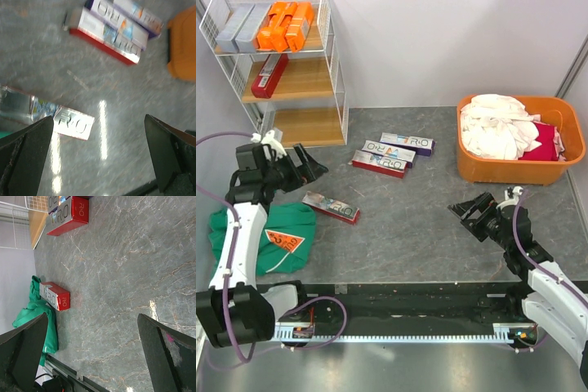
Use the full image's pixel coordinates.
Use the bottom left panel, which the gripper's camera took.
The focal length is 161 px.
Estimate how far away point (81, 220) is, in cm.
33.9
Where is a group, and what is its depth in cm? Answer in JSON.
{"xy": [68, 214], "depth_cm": 33.4}
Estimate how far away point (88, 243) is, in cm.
35.7
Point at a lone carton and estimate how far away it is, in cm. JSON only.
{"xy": [54, 295], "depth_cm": 45.1}
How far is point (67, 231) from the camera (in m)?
0.434
